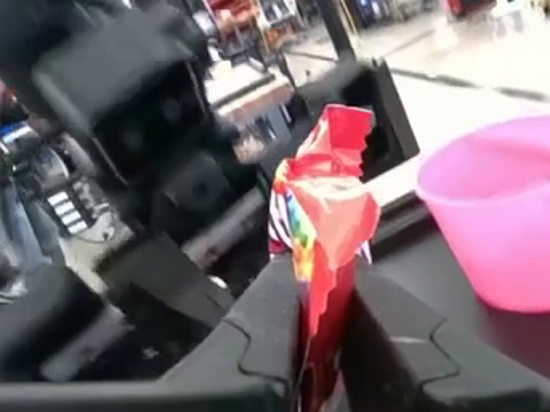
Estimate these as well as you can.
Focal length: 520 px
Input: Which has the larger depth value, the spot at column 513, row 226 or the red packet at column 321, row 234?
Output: I think the spot at column 513, row 226.
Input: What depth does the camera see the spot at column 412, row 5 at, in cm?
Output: Looks like 548.9 cm.
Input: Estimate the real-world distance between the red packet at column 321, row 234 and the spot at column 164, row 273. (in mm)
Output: The distance is about 108 mm.
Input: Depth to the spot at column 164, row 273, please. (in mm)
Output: Its depth is about 180 mm.
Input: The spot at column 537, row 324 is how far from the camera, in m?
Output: Depth: 0.411 m.
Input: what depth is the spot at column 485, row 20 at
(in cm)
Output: The spot at column 485, row 20 sits about 465.7 cm away.
